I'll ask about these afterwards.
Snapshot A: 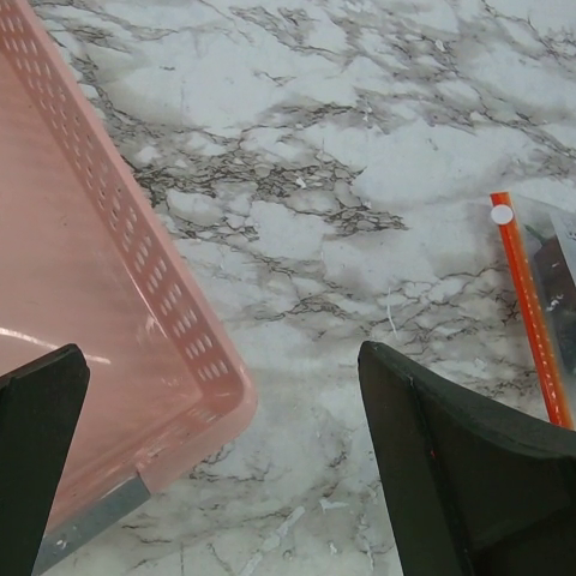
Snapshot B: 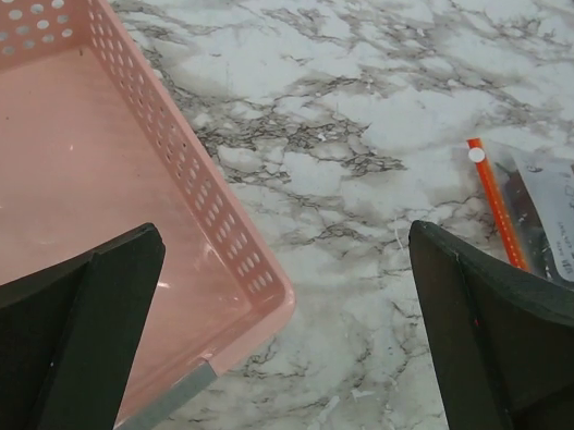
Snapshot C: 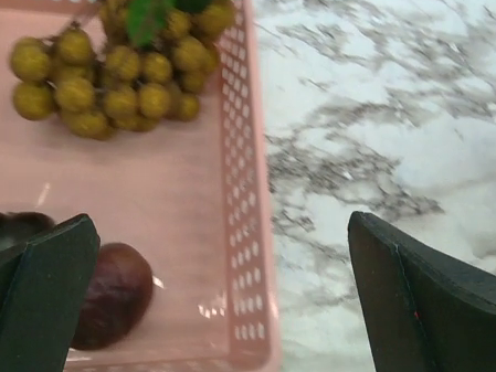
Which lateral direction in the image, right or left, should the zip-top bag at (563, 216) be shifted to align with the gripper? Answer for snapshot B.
Left.

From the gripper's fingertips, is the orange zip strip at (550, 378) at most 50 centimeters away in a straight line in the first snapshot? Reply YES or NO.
YES.

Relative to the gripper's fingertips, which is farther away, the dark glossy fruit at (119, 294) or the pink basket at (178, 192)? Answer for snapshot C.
The pink basket.

